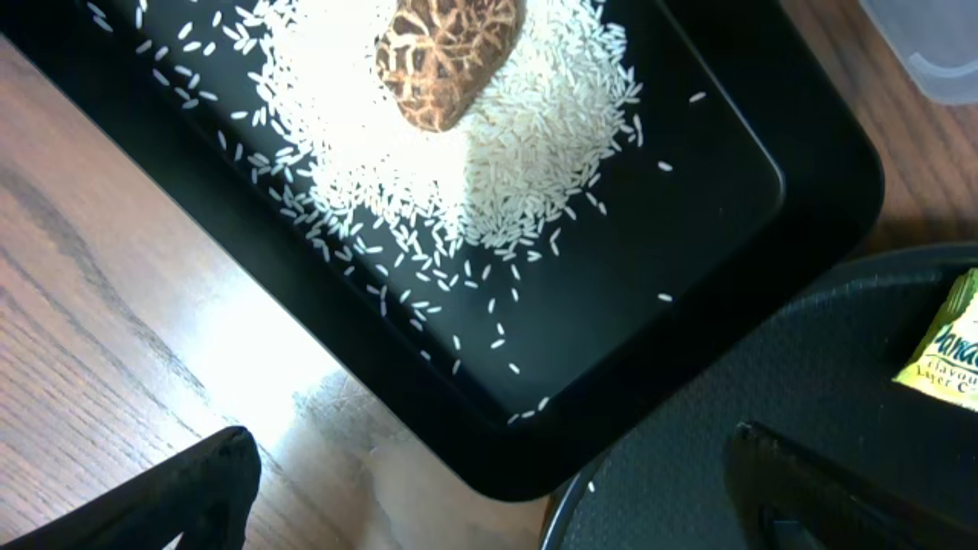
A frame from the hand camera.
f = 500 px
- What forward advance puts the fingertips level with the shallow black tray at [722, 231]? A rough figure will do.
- 13 centimetres more.
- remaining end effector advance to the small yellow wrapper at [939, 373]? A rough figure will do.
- 11 centimetres along the approach axis.
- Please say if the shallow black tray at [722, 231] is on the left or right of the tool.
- Right, that's it.
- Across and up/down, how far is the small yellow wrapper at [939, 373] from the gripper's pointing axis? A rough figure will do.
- It's 20 centimetres to the right and 6 centimetres down in the gripper's frame.
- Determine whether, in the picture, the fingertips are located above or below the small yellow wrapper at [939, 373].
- In the picture, the fingertips are below the small yellow wrapper at [939, 373].
